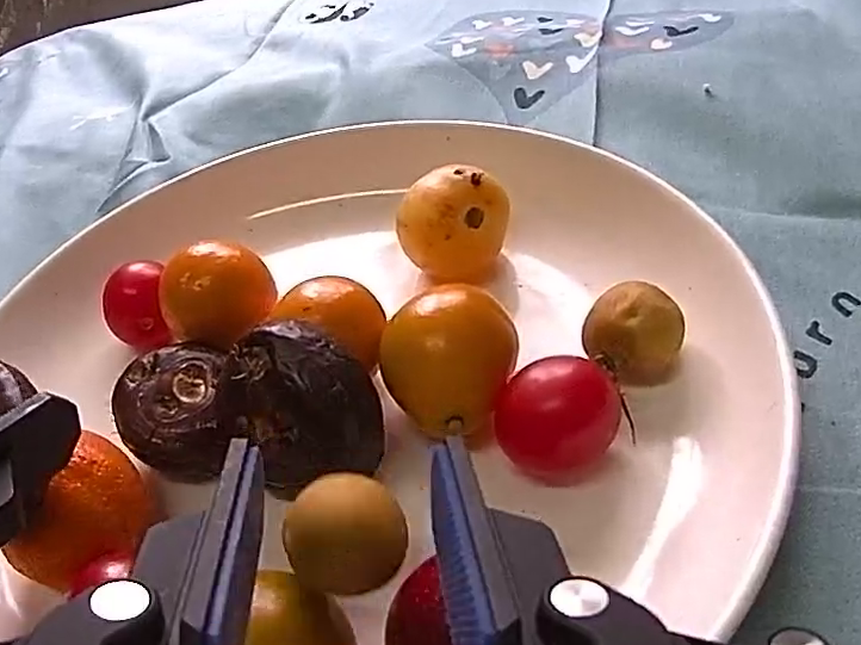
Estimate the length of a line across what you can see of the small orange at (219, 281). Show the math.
Physical size ≈ 3.2 cm
Opposite edges: (207, 344), (227, 243)
Size in pixels = √((227 − 207)² + (344 − 243)²) = 103 px
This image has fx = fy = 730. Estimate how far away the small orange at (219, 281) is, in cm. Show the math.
Distance from the camera = focal length × physical size ÷ size in pixels = 730 × 3.2 ÷ 103 = 22.7 cm
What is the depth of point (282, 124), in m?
0.360
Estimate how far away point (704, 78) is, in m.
0.286
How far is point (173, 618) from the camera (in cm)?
8.0
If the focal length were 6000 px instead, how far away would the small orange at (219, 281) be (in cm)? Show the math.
Distance from the camera = focal length × physical size ÷ size in pixels = 6000 × 3.2 ÷ 103 = 186.4 cm
